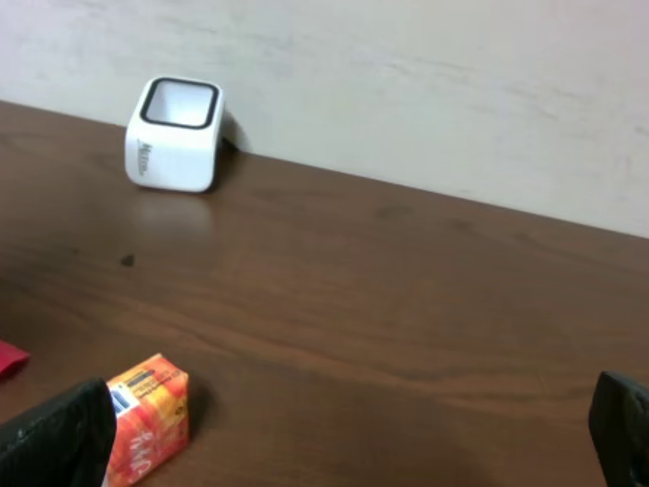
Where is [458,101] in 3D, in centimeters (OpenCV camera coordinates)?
(15.4, -16.2, 53.7)

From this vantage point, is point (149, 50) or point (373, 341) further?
point (149, 50)

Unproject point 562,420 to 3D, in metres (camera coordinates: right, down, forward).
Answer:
(0.159, 0.118, 0.307)

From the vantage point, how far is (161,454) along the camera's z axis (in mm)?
237

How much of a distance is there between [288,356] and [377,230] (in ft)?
0.667

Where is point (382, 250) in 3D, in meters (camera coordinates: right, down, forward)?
(0.056, 0.007, 0.455)

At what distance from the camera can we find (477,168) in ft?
1.877

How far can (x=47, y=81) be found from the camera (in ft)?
2.015

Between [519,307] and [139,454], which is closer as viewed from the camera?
[139,454]

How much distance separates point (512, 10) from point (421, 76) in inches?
4.41

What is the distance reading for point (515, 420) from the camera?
11.89 inches

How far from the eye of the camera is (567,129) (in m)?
0.533

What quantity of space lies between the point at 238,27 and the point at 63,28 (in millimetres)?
219

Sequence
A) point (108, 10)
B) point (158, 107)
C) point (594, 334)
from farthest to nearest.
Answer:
point (108, 10) > point (158, 107) > point (594, 334)

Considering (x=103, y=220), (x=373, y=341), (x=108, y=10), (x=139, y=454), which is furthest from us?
(x=108, y=10)

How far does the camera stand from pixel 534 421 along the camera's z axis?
0.994ft

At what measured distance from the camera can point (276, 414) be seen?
0.931ft

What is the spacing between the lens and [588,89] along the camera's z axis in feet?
1.672

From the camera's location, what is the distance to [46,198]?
1.481ft

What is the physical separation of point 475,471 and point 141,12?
56.8cm

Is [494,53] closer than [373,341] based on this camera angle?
No

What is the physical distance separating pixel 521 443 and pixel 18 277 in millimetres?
367

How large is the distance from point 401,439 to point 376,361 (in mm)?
62
